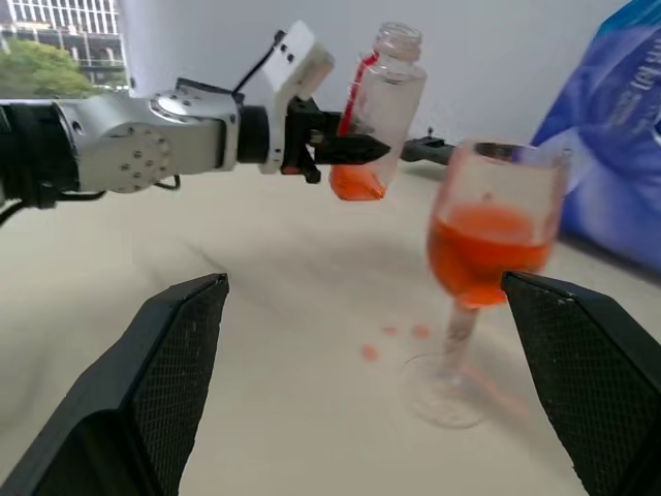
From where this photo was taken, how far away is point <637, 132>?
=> About 48.8 cm
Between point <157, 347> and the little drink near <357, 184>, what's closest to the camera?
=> Point <157, 347>
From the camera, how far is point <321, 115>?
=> About 36.6 cm
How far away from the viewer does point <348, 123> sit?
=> About 38.8 cm
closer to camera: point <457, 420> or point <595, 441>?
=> Point <595, 441>
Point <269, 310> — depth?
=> About 37.5 cm
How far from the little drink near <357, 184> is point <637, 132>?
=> About 35.8 cm
